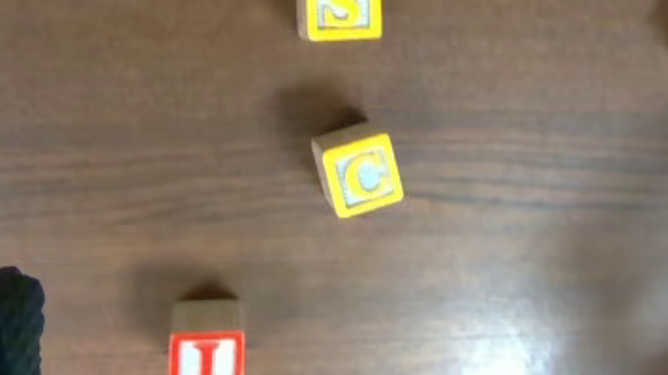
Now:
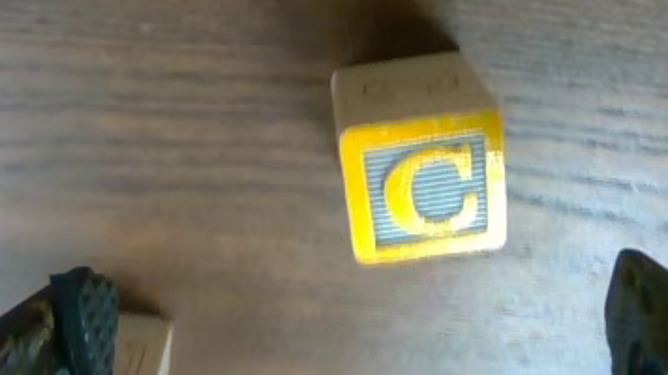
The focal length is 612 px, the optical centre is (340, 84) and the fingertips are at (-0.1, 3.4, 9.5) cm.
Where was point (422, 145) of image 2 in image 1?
[357, 155]
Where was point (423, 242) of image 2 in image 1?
[367, 202]
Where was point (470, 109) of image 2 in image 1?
[375, 136]
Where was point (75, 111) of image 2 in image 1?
[187, 178]
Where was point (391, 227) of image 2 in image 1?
[351, 197]
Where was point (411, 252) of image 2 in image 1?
[363, 208]
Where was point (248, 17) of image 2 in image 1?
[266, 119]
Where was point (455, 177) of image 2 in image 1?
[374, 168]
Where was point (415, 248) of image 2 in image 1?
[365, 206]
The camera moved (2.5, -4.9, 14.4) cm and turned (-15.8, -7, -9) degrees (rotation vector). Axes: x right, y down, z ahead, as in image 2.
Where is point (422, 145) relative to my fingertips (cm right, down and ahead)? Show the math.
Match in image 1: (357, 155)
Lens distortion: small
Corrected for the turn = (357, 155) rotated by (15.8, 7, 9) degrees = (435, -7)
Parallax in y = -7 − 145 = -152 px
Pixels from centre = -7 − 84 = -91 px
Depth = (focal length × move down − pixels from centre × move ahead) ÷ parallax = (612 × (-4.9) − (-91) × 14.4) ÷ (-152) = (-2998.8 − (-1310.4)) ÷ (-152) = -1688.4 ÷ (-152) = 11.1 cm
Right of the camera = (x − centre x) × depth ÷ focal length = (422 − 340) × 11.1 ÷ 612 = 1.5 cm
Down from the camera = (y − centre y) × depth ÷ focal length = (145 − 84) × 11.1 ÷ 612 = 1.1 cm
Offset = (right, down, depth) − fingertips = (1.5, 1.1, 11.1) − (-0.1, 3.4, 9.5) = (1.6, -2.3, 1.6) cm
Would closing now pinch that exact spot? no
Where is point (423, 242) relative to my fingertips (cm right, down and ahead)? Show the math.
Match in image 1: (367, 202)
Lens distortion: small
Corrected for the turn = (367, 202) rotated by (15.8, 7, 9) degrees = (436, 41)
Parallax in y = 41 − 242 = -201 px
Pixels from centre = 41 − 84 = -43 px
Depth = (focal length × move down − pixels from centre × move ahead) ÷ parallax = (612 × (-4.9) − (-43) × 14.4) ÷ (-201) = (-2998.8 − (-619.2)) ÷ (-201) = -2379.6 ÷ (-201) = 11.8 cm
Right of the camera = (x − centre x) × depth ÷ focal length = (423 − 340) × 11.8 ÷ 612 = 1.6 cm
Down from the camera = (y − centre y) × depth ÷ focal length = (242 − 84) × 11.8 ÷ 612 = 3.0 cm
Offset = (right, down, depth) − fingertips = (1.6, 3.0, 11.8) − (-0.1, 3.4, 9.5) = (1.7, -0.4, 2.3) cm
Would closing now pinch that exact spot? no
